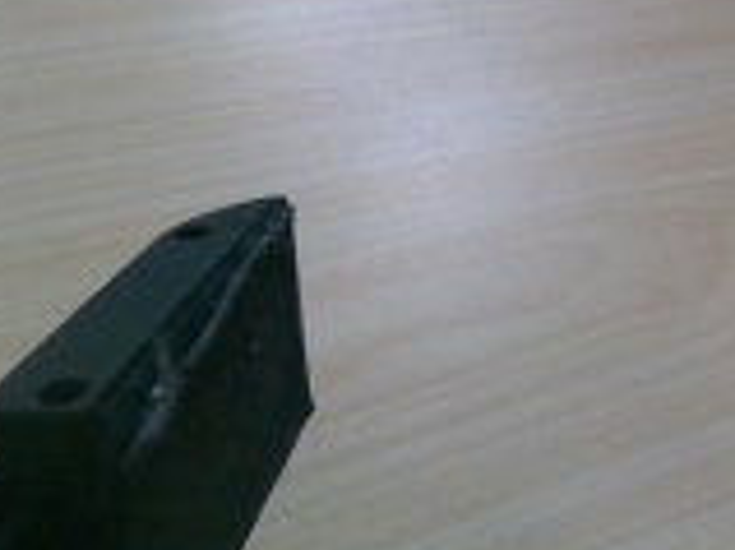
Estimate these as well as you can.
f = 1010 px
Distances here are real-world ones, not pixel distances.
[INFO] range the spot at pixel (626, 261) to the spot at pixel (524, 90): 6.9 centimetres.
[INFO] closer to viewer the spot at pixel (339, 284) vs the spot at pixel (432, 67): The spot at pixel (339, 284).
[INFO] the spot at pixel (524, 90) depth estimate: 25.1 centimetres.
[INFO] measured depth of the spot at pixel (510, 450): 16.8 centimetres.
[INFO] farther from camera (the spot at pixel (626, 261) vs the spot at pixel (307, 16)): The spot at pixel (307, 16).
[INFO] point-to-point distance the spot at pixel (339, 284)–the spot at pixel (640, 330): 5.9 centimetres.
[INFO] the spot at pixel (640, 330) z-depth: 18.6 centimetres.
